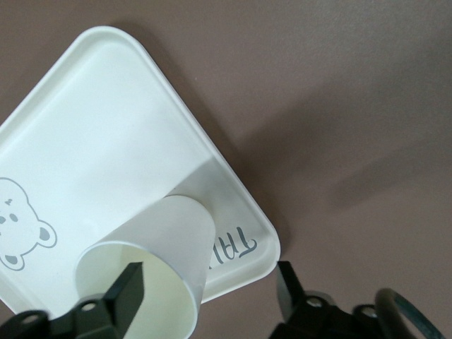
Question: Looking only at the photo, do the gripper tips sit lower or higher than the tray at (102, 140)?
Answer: lower

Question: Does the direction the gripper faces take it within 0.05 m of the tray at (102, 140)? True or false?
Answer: false

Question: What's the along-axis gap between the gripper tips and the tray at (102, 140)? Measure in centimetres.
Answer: 5.8 cm

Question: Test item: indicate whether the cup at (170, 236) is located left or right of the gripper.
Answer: left

